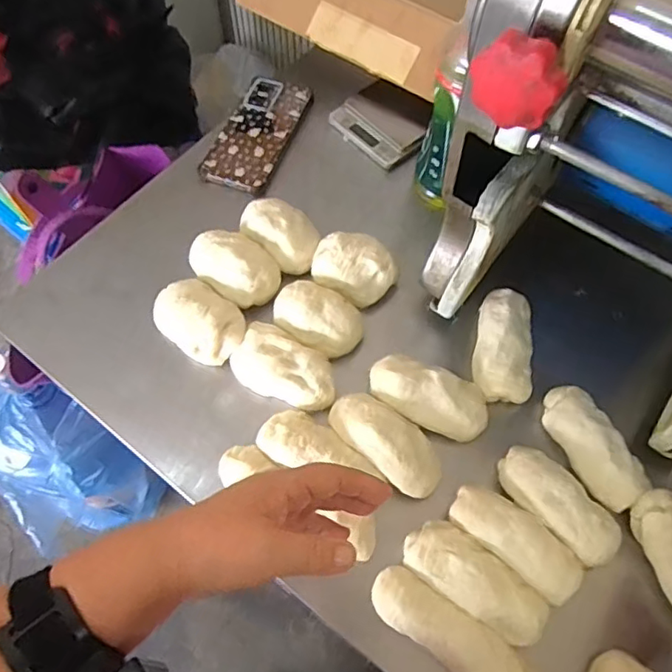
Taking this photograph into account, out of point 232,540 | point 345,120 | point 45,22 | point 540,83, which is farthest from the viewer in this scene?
point 45,22

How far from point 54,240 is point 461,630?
0.591m

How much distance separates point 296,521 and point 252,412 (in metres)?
0.168

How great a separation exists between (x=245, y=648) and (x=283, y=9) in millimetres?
1100

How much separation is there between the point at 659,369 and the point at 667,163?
0.774 ft

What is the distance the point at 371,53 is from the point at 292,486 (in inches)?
21.12

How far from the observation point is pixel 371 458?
0.460 meters

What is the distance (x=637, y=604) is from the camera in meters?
0.475

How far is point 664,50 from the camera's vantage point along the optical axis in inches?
10.92

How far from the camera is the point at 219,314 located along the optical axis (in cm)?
52.5

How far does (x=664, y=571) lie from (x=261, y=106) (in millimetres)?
621

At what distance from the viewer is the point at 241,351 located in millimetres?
524

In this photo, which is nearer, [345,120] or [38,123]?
[345,120]

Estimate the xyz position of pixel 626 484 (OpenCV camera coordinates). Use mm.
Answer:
(234, 120, 459)

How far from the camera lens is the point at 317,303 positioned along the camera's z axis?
0.525m

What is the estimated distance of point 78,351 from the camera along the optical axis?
54.5 cm

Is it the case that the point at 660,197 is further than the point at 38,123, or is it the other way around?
the point at 38,123

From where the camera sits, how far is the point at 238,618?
1125 mm

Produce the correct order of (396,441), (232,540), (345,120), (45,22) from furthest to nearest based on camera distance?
(45,22) > (345,120) > (396,441) > (232,540)

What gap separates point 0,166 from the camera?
80.5 cm

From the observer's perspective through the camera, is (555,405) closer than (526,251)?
Yes

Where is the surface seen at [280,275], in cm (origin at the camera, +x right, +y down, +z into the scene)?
(-5.6, -6.0, 56.8)

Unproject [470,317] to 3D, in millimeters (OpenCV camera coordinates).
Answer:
(134, -18, 564)
